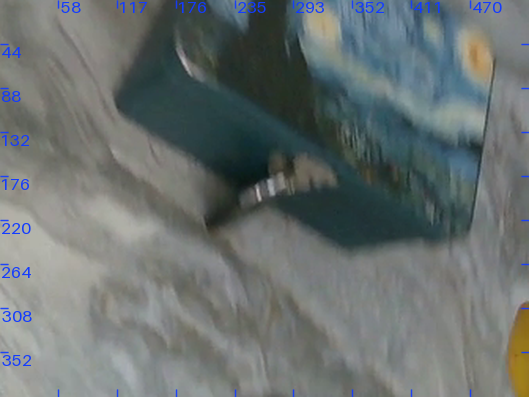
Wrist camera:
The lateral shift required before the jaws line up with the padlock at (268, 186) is 3.3cm right.
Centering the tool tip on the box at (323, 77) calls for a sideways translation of 5.7cm right.
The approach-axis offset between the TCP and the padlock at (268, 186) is 17.4cm.
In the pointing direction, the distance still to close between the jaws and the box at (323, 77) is 18.9cm.
